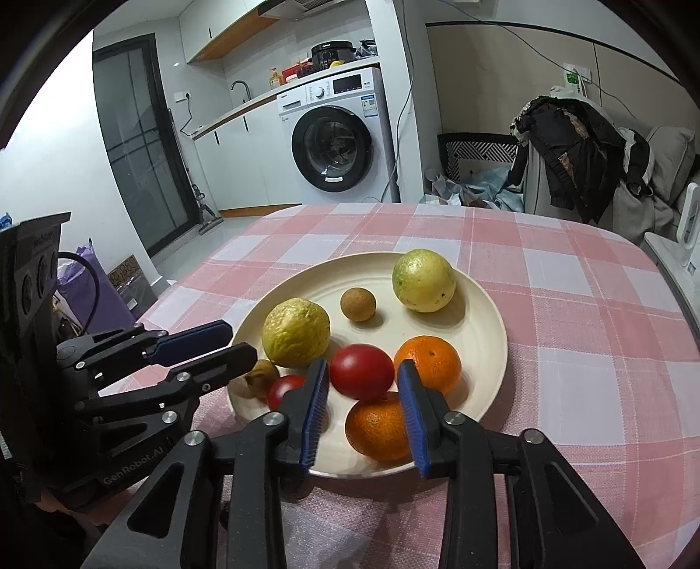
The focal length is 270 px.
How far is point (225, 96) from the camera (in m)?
2.218
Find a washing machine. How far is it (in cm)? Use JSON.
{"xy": [336, 117], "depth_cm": 119.8}
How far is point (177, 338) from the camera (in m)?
0.123
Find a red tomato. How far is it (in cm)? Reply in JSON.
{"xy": [361, 370], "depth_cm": 10.6}
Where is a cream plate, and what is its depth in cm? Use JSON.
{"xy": [470, 323], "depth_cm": 18.6}
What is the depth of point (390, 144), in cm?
124.8
